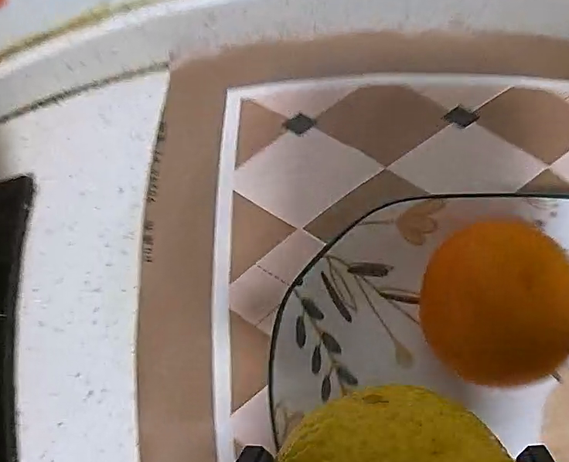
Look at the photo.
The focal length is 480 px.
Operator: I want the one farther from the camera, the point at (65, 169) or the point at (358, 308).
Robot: point at (65, 169)
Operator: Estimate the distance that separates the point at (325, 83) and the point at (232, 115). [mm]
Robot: 53
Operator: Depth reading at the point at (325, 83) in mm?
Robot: 255
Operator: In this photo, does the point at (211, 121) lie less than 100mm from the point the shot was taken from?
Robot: Nope.
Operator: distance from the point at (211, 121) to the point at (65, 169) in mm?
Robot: 99
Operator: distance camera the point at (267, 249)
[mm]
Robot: 228
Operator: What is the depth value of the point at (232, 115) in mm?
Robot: 259
